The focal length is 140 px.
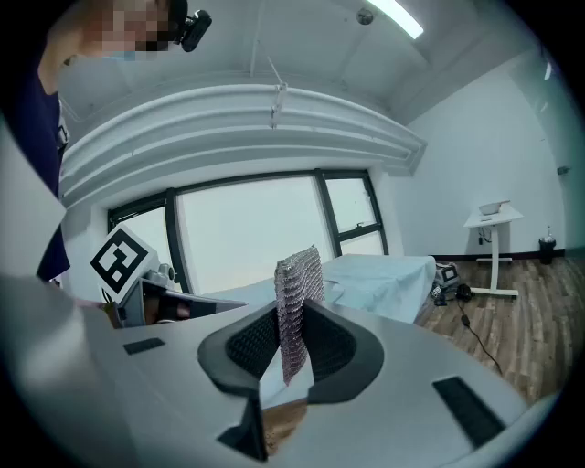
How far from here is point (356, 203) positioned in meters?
1.826

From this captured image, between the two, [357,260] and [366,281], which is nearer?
[366,281]

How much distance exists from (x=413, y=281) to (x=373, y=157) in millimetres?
1781

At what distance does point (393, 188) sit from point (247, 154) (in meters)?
1.935

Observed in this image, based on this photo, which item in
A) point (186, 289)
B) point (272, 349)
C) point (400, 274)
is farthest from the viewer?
point (186, 289)

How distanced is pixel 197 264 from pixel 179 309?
1.430 meters

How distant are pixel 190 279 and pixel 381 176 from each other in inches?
106.85

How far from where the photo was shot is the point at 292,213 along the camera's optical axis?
1.585 m

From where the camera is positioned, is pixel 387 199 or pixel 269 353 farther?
pixel 387 199

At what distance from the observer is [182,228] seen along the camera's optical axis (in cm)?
125.1

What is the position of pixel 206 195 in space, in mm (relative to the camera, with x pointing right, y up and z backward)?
(-924, 407, -1352)

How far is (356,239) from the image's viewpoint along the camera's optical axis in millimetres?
1757

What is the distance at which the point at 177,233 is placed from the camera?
117.7 cm

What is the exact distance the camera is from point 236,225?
4.622 ft

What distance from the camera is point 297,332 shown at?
0.084 meters

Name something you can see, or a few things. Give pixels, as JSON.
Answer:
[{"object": "silvery metal-mesh scrubbing cloth", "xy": [298, 292]}]

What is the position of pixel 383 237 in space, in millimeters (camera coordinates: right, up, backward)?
(1405, -75, -1860)

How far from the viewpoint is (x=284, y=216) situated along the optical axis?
5.105 ft
